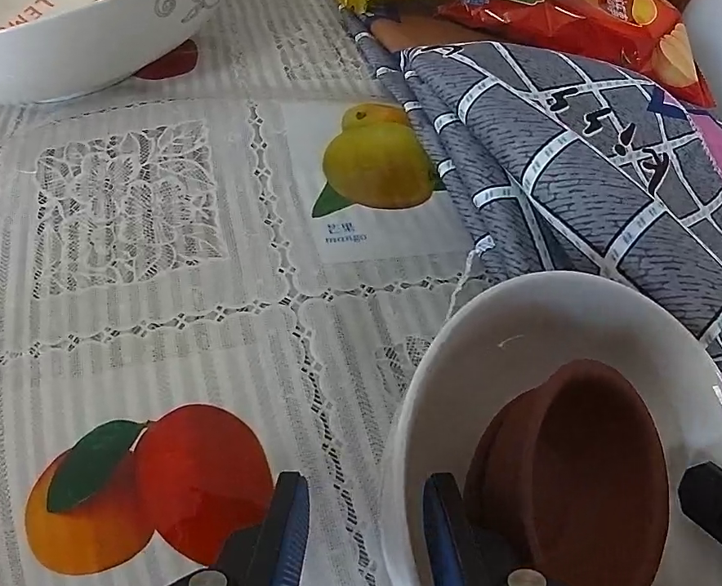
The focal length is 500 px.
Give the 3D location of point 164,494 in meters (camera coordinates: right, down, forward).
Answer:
(-0.061, 0.060, 0.137)

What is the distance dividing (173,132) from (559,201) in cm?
16.5

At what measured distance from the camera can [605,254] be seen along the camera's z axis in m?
0.157

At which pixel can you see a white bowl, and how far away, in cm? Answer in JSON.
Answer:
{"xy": [545, 333], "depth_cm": 13.7}

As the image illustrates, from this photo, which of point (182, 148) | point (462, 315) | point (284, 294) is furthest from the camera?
point (182, 148)

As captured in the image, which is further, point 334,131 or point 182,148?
point 334,131

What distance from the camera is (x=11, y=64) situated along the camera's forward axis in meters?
0.161

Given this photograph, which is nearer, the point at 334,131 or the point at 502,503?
the point at 502,503

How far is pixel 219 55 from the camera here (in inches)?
10.18

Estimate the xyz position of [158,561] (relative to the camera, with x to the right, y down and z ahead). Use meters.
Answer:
(-0.061, 0.078, 0.125)

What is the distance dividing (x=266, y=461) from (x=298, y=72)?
0.681 ft

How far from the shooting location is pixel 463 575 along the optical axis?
73 millimetres

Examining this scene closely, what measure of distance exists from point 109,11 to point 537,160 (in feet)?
0.590

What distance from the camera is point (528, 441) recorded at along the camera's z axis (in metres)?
0.105

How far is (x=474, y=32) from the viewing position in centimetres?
31.0

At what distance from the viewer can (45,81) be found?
181mm

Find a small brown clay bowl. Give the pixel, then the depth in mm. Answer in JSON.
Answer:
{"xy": [586, 488], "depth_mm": 119}

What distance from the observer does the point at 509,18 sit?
294 millimetres

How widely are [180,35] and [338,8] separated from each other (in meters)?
0.145
